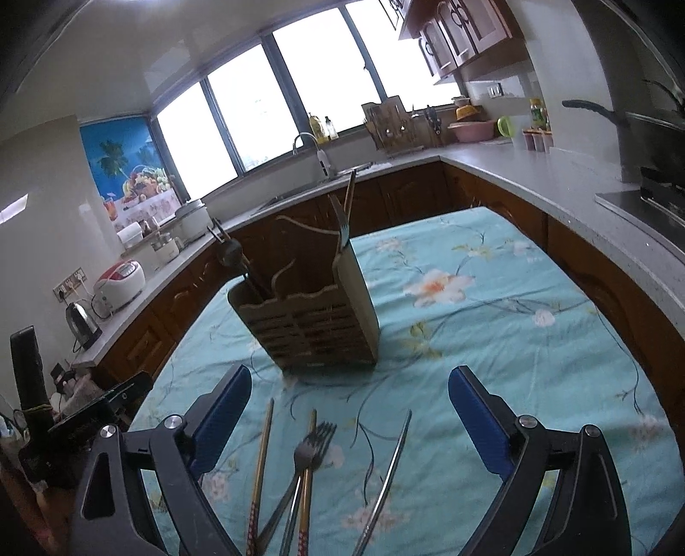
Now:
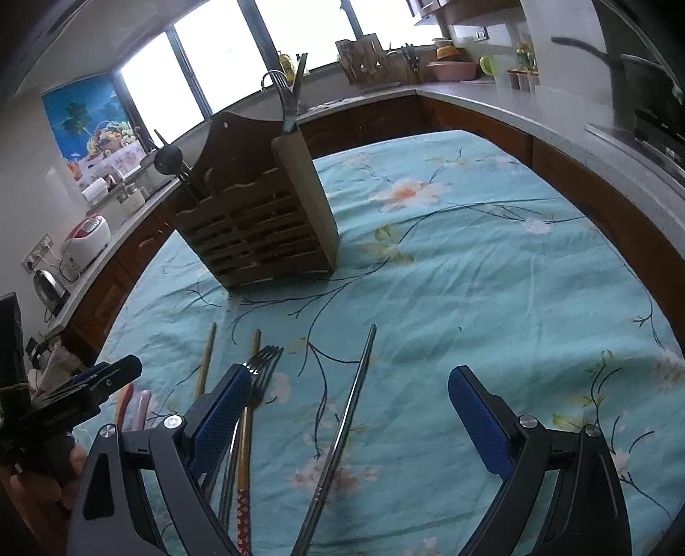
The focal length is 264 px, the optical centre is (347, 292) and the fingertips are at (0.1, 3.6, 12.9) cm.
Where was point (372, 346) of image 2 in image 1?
[408, 426]
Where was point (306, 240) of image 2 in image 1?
[355, 339]
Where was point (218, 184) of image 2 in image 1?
[282, 289]
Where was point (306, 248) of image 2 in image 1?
[355, 345]
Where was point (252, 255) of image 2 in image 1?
[308, 346]
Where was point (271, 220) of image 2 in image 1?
[328, 324]
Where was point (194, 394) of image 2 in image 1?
[255, 457]
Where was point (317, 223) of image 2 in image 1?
[365, 325]
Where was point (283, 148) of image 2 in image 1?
[340, 265]
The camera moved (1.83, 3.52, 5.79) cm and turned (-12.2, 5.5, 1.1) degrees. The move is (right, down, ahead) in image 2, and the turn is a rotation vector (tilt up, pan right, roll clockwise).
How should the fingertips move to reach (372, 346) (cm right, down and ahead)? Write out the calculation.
In image 1: (408, 426)
Lens distortion: too large to triangulate
Estimated depth ≈ 17.5 cm
Right of the camera = (x − centre x) × depth ÷ focal length = (372 − 347) × 17.5 ÷ 264 = 1.7 cm
Down from the camera = (y − centre y) × depth ÷ focal length = (346 − 292) × 17.5 ÷ 264 = 3.6 cm
From the fingertips = (right, down, depth) − fingertips = (1.7, 3.6, 17.5) − (0.1, 3.6, 12.9) = (1.6, 0.0, 4.6) cm
Would the fingertips close on that exact spot? no
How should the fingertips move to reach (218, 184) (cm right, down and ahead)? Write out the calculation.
In image 1: (282, 289)
Lens distortion: too large to triangulate
Estimated depth ≈ 19.1 cm
Right of the camera ≈ -10.9 cm
Down from the camera ≈ -9.2 cm
From the fingertips = (right, down, depth) − fingertips = (-10.9, -9.2, 19.1) − (0.1, 3.6, 12.9) = (-11.0, -12.8, 6.2) cm
Would the fingertips close on that exact spot? no
